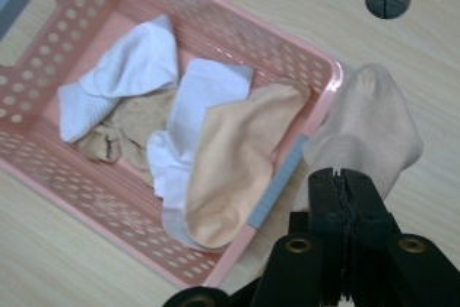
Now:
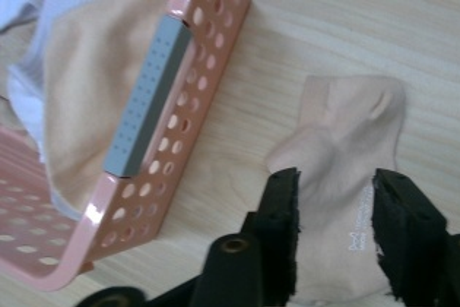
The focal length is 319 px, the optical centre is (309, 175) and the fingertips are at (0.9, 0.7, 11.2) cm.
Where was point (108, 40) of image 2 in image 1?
[239, 127]
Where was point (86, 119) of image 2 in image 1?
[216, 177]
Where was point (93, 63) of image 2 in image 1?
[228, 141]
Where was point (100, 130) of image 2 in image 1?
[220, 185]
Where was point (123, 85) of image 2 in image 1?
[238, 155]
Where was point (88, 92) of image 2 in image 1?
[220, 160]
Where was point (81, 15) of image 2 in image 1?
[226, 110]
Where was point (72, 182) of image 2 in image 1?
[194, 218]
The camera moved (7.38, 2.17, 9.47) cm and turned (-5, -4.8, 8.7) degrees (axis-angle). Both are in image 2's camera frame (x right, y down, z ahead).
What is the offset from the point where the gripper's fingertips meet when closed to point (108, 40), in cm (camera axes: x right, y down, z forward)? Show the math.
Same point in image 1: (239, 127)
Lens distortion: small
Without the rotation = (239, 127) rotated by (5, 4.8, -8.7) degrees = (257, 108)
Parallax in x = 257 - 108 = 149 px
Pixels from centre = 257 - 309 = -52 px
Depth = (focal length * move right - pixels from centre * move ahead) / parallax = (319 * 7.38 - (-52) * 9.47) / 149 = (2354.22 - (-492.44)) / 149 = 2846.66 / 149 = 19.1 cm
Right of the camera = (x - centre x) * depth / focal length = (108 - 309) * 19.1 / 319 = -12.0 cm
Down from the camera = (y - centre y) * depth / focal length = (40 - 175) * 19.1 / 319 = -8.1 cm
From the fingertips = (right, down, depth) - fingertips = (-12.0, -8.1, 19.1) - (0.9, 0.7, 11.2) = (-12.9, -8.8, 7.9) cm
Between the fingers? no
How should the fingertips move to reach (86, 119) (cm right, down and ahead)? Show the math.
Same point in image 1: (216, 177)
Lens distortion: small
Without the rotation = (216, 177) rotated by (5, 4.8, -8.7) degrees = (243, 161)
Parallax in x = 243 - 86 = 157 px
Pixels from centre = 243 - 309 = -66 px
Depth = (focal length * move right - pixels from centre * move ahead) / parallax = (319 * 7.38 - (-66) * 9.47) / 157 = (2354.22 - (-625.02)) / 157 = 2979.24 / 157 = 19.0 cm
Right of the camera = (x - centre x) * depth / focal length = (86 - 309) * 19.0 / 319 = -13.3 cm
Down from the camera = (y - centre y) * depth / focal length = (119 - 175) * 19.0 / 319 = -3.3 cm
From the fingertips = (right, down, depth) - fingertips = (-13.3, -3.3, 19.0) - (0.9, 0.7, 11.2) = (-14.2, -4.0, 7.8) cm
Between the fingers? no
